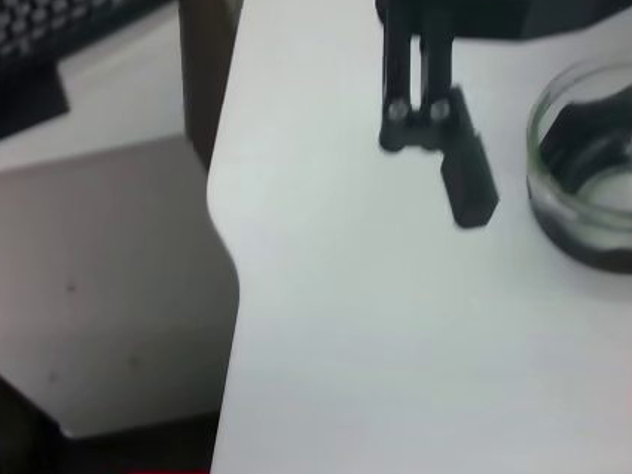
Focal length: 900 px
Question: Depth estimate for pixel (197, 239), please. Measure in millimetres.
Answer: 823

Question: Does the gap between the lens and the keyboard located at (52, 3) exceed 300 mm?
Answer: yes

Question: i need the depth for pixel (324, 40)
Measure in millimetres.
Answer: 443

